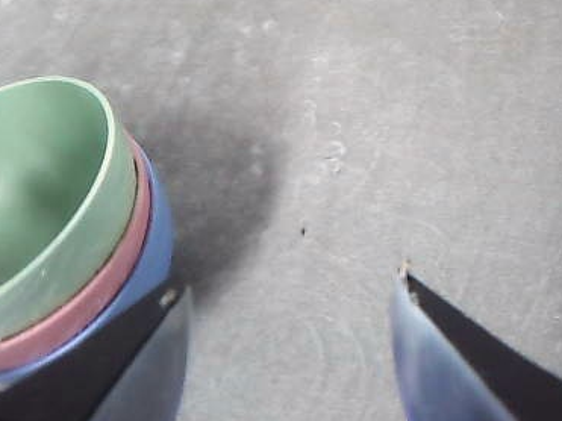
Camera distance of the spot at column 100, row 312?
32.2cm

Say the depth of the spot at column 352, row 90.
42.8cm

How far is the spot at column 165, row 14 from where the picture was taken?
50.9cm

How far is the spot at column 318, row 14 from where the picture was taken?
46.5cm

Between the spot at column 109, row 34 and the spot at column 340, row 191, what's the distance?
23.9cm

